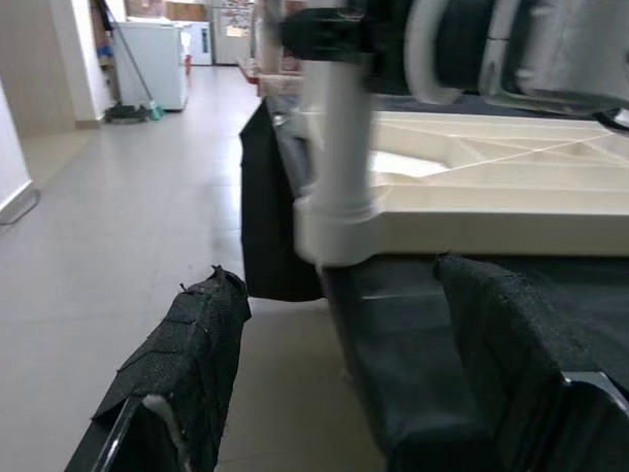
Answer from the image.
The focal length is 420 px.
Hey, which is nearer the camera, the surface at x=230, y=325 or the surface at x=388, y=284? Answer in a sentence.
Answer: When the surface at x=230, y=325 and the surface at x=388, y=284 are compared by distance to the camera, the closer is the surface at x=230, y=325.
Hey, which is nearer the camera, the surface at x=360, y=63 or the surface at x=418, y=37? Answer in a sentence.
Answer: When the surface at x=360, y=63 and the surface at x=418, y=37 are compared by distance to the camera, the closer is the surface at x=418, y=37.
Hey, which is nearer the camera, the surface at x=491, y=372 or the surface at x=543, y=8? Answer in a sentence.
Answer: When the surface at x=491, y=372 and the surface at x=543, y=8 are compared by distance to the camera, the closer is the surface at x=491, y=372.
